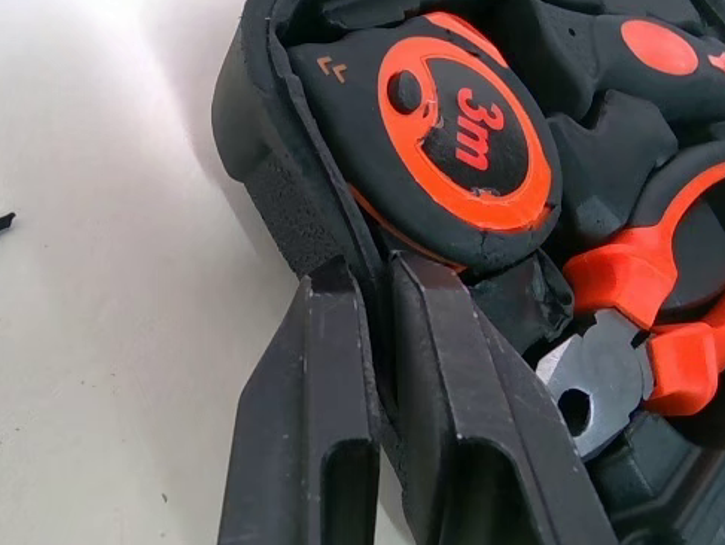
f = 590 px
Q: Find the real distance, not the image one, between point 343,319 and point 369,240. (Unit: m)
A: 0.023 m
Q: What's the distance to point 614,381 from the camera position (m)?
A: 0.125 m
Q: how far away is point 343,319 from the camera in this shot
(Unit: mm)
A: 78 mm
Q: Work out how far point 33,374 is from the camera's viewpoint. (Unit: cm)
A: 10.1 cm
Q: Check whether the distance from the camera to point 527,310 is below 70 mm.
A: no
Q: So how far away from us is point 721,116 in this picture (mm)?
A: 173 mm
